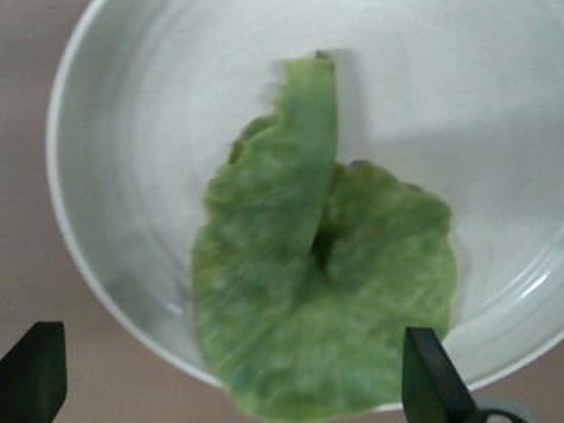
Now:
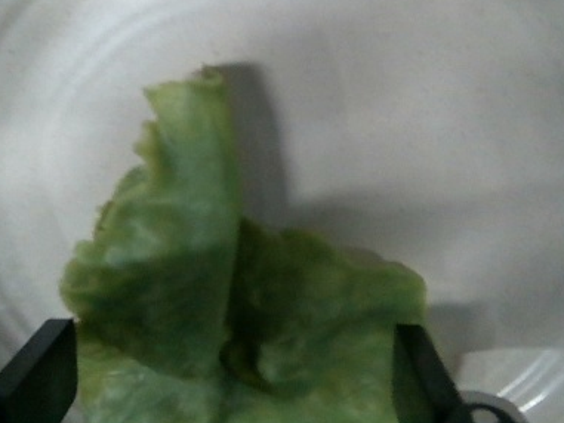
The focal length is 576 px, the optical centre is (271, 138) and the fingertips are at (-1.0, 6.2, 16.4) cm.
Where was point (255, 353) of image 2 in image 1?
[326, 257]
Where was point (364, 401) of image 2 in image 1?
[400, 297]
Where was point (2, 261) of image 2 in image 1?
[146, 181]
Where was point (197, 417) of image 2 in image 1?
[281, 302]
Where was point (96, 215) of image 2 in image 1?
[228, 148]
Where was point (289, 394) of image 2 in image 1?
[345, 290]
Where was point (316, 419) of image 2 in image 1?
[363, 309]
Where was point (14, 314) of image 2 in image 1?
[148, 221]
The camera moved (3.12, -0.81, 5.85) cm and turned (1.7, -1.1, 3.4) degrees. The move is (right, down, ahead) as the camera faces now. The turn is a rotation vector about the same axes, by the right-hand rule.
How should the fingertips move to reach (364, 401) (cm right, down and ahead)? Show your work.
Match in image 1: (400, 297)
Lens distortion: small
Without the rotation = (400, 297) rotated by (-1.7, 1.1, -3.4) degrees = (423, 308)
Shift in y = 308 − 401 = -93 px
Pixels from centre = 308 − 138 = 170 px
Depth = (focal length × move down − pixels from centre × move ahead) ÷ shift = (576 × (-0.81) − 170 × 5.85) ÷ (-93) = (-466.56 − 994.5) ÷ (-93) = -1461.06 ÷ (-93) = 15.7 cm
Right of the camera = (x − centre x) × depth ÷ focal length = (364 − 271) × 15.7 ÷ 576 = 2.5 cm
Down from the camera = (y − centre y) × depth ÷ focal length = (401 − 138) × 15.7 ÷ 576 = 7.2 cm
From the fingertips = (right, down, depth) − fingertips = (2.5, 7.2, 15.7) − (-1.0, 6.2, 16.4) = (3.5, 1.0, -0.7) cm
Between the fingers? maybe
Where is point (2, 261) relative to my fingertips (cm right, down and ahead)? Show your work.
Match in image 1: (146, 181)
Lens distortion: small
Without the rotation = (146, 181) rotated by (-1.7, 1.1, -3.4) degrees = (160, 205)
Shift in x = 160 − 2 = 158 px
Pixels from centre = 160 − 271 = -111 px
Depth = (focal length × move right − pixels from centre × move ahead) ÷ shift = (576 × 3.12 − (-111) × 5.85) ÷ 158 = (1797.12 − (-649.35)) ÷ 158 = 2446.47 ÷ 158 = 15.5 cm
Right of the camera = (x − centre x) × depth ÷ focal length = (2 − 271) × 15.5 ÷ 576 = -7.2 cm
Down from the camera = (y − centre y) × depth ÷ focal length = (261 − 138) × 15.5 ÷ 576 = 3.3 cm
From the fingertips = (right, down, depth) − fingertips = (-7.2, 3.3, 15.5) − (-1.0, 6.2, 16.4) = (-6.2, -2.9, -0.9) cm
Between the fingers? no
